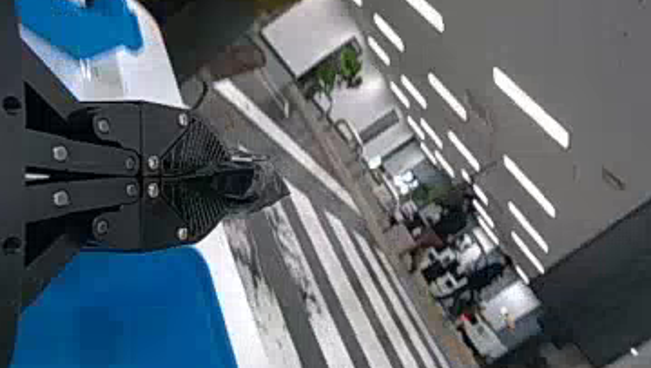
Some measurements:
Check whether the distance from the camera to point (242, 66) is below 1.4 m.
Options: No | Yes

No

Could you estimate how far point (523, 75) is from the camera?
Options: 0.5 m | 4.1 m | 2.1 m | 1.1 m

4.1 m

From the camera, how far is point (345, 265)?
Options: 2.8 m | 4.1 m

4.1 m

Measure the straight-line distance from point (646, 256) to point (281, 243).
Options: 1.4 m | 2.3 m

2.3 m

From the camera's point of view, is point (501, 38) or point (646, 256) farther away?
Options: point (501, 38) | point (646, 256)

point (501, 38)

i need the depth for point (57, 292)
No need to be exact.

0.3 m

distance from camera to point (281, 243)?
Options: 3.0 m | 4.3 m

3.0 m

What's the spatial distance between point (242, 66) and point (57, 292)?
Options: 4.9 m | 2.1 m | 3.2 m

2.1 m

